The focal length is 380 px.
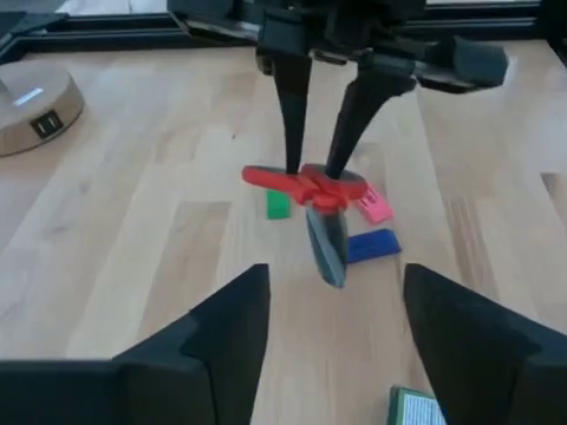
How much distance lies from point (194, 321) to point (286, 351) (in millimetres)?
198

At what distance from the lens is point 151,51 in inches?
21.36

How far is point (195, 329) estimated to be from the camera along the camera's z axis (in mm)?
69

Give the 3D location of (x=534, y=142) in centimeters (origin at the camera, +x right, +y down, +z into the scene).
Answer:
(24.6, -6.9, 36.0)

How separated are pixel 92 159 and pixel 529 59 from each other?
1.706 feet

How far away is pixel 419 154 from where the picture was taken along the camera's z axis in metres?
0.364

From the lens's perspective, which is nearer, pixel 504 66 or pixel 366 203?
pixel 504 66

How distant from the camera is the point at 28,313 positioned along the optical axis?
0.965ft

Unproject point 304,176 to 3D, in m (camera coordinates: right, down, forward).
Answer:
(0.012, -0.020, 0.214)

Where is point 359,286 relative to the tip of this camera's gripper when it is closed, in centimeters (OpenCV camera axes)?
(4.1, 3.5, 17.2)

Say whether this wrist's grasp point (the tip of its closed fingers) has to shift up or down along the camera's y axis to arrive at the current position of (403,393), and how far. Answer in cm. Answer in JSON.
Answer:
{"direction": "down", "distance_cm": 8.0}

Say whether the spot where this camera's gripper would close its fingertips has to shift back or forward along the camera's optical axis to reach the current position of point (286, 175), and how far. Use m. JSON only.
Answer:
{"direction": "forward", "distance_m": 0.105}

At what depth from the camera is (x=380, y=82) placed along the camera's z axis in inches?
7.95

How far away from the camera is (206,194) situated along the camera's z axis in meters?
0.356

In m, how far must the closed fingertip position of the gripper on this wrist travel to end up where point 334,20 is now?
0.143

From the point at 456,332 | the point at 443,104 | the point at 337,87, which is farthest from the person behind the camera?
the point at 337,87

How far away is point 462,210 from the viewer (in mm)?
316

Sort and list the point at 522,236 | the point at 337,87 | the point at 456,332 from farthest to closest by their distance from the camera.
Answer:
1. the point at 337,87
2. the point at 522,236
3. the point at 456,332

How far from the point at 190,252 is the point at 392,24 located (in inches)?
8.70

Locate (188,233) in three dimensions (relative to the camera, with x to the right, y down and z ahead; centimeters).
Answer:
(-8.0, 1.8, 32.8)

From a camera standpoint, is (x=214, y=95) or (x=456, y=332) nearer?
(x=456, y=332)

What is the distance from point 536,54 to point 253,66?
35.7 cm

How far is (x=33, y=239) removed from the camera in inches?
13.43

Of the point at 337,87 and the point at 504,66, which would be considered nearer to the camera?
the point at 504,66

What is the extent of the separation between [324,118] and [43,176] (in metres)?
0.292

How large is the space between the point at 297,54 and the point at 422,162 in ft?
0.671

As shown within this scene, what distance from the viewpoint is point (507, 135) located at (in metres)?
0.370
